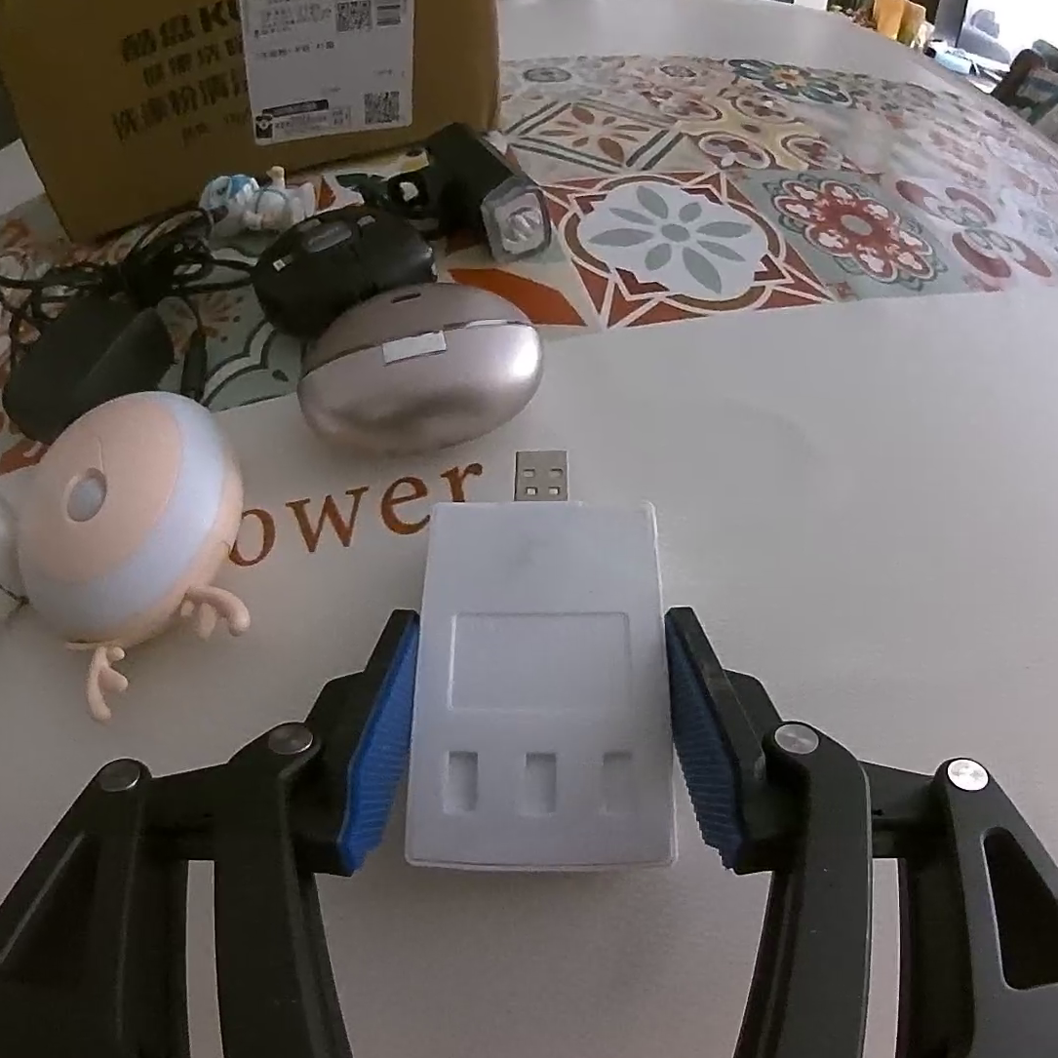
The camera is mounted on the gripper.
With the gripper at the image centre, which of its sides is more likely to bump the peach round gadget, left or right? Left
From the camera's viewpoint, would 'go left of the white charger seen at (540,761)' be a good hint for finding the peach round gadget? Yes
